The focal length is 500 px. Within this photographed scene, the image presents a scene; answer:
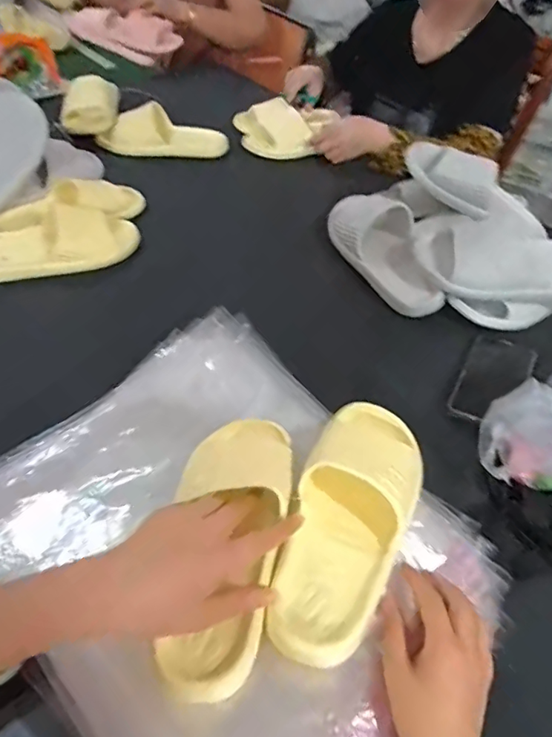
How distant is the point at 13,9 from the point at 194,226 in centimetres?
144.2

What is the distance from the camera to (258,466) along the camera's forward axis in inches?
19.72

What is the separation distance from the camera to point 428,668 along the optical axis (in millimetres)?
362

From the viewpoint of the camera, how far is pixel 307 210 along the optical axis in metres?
1.105

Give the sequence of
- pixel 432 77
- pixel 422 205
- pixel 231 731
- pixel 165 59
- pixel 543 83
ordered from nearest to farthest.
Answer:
pixel 231 731 < pixel 422 205 < pixel 432 77 < pixel 543 83 < pixel 165 59

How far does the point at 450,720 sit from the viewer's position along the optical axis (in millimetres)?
340

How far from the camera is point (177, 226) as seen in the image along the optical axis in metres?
1.075

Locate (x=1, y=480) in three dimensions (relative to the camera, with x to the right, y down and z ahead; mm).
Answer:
(-256, 104, 465)

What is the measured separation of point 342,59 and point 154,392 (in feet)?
3.499

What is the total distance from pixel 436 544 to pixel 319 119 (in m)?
1.001

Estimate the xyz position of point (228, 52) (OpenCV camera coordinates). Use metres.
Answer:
(-0.162, -1.089, 1.720)

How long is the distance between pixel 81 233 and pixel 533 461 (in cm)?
69.7

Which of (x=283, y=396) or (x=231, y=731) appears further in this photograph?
(x=283, y=396)

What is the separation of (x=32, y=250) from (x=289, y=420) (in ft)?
1.621

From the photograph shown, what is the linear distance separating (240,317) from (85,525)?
25.9 centimetres

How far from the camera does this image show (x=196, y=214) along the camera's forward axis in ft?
3.581

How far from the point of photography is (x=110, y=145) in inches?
39.88

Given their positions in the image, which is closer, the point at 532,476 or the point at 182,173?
the point at 532,476

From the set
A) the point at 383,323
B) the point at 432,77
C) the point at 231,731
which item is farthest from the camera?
the point at 432,77

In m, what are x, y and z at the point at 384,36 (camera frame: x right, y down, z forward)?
(0.255, -0.776, 1.168)

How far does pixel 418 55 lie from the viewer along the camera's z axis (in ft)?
3.725

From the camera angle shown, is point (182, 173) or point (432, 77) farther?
point (432, 77)

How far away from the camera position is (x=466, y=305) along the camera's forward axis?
2.356 ft
